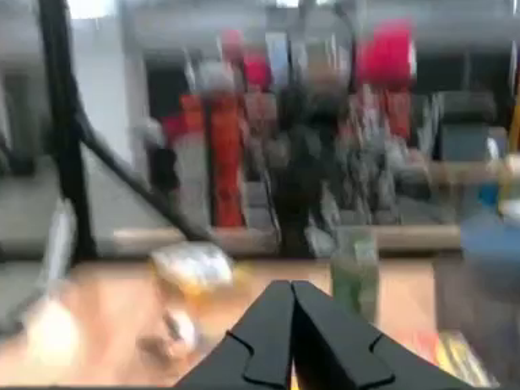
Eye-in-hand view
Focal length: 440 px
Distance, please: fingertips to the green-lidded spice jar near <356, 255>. roughly 0.382 meters
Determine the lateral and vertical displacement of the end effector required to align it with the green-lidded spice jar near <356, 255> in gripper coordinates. 0.109 meters right, then 0.145 meters down
